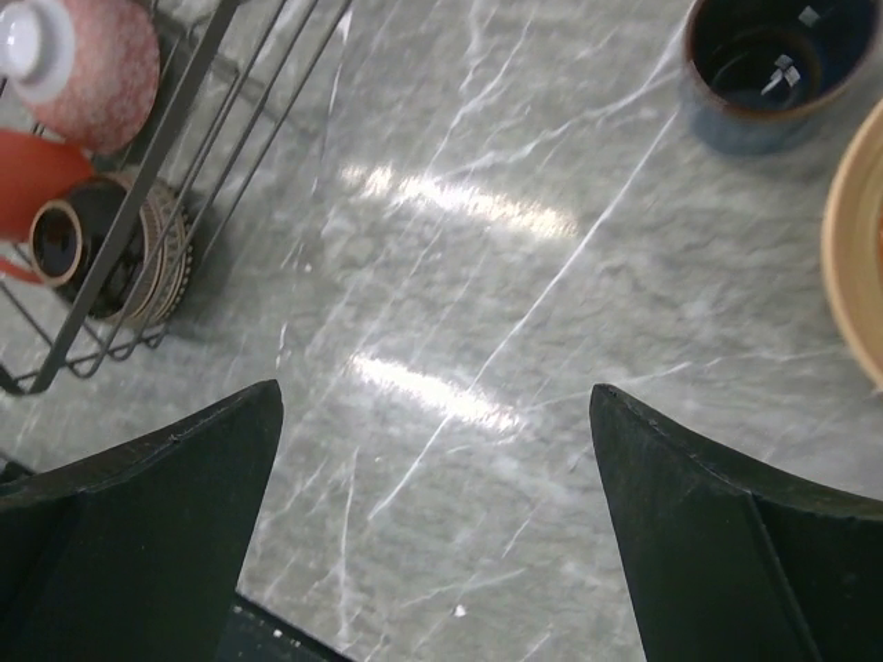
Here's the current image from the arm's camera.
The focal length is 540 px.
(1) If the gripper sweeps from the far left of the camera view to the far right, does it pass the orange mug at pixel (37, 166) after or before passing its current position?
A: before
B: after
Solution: A
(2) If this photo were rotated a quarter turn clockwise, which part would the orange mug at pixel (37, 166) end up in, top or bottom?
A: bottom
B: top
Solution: B
